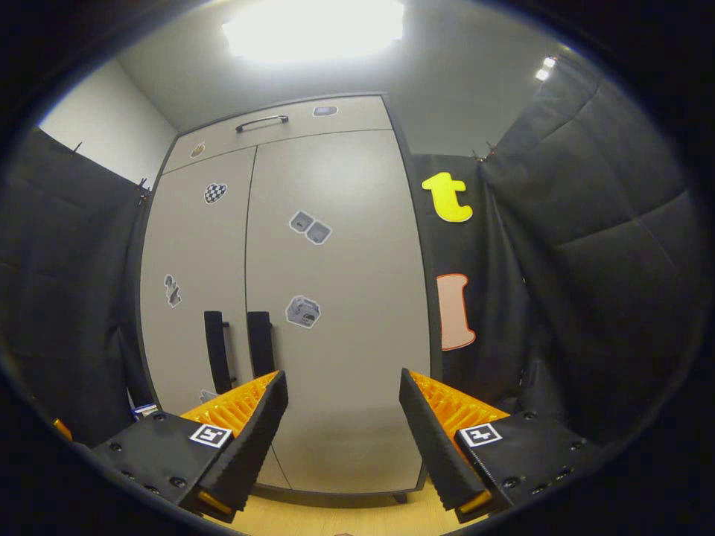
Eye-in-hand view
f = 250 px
[INFO] the spot at pixel column 461, row 304 distance to camera (centimeters): 76
[INFO] the spot at pixel column 215, row 113 camera depth (centimeters): 146
[INFO] nearer item, the spot at pixel column 511, row 324 vs the spot at pixel column 217, row 269: spot at pixel column 217, row 269
[INFO] the spot at pixel column 287, row 284 range from camera (centimeters): 30
[INFO] depth of the spot at pixel column 226, row 430 (centimeters): 6
[INFO] the spot at pixel column 226, row 139 z-depth (centimeters): 38
[INFO] Distance (the spot at pixel column 215, row 113, the spot at pixel column 511, row 324) (centimeters): 268
